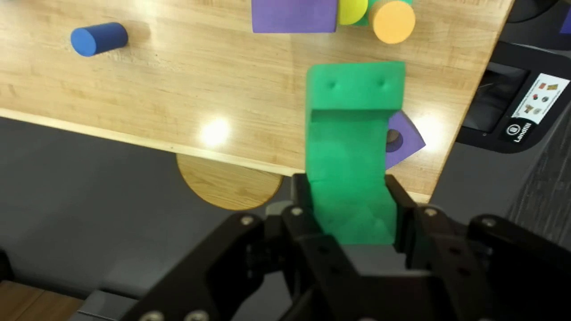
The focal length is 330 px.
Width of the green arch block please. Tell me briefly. I'd say 1.5 in.
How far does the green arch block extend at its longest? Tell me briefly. I'd put the green arch block at 3.0 in.
